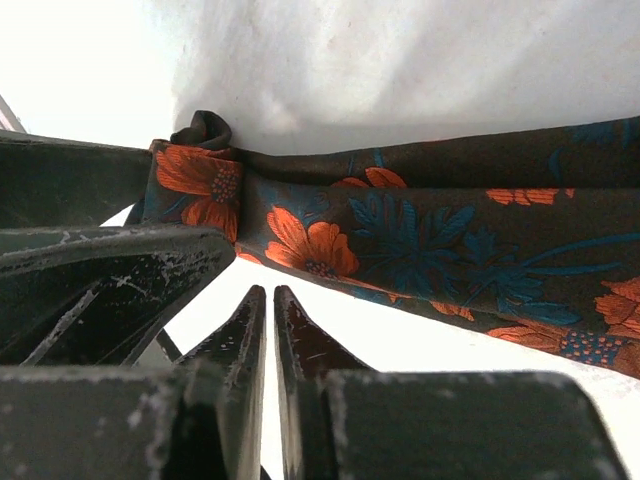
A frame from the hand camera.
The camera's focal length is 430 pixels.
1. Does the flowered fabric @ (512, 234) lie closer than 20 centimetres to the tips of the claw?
yep
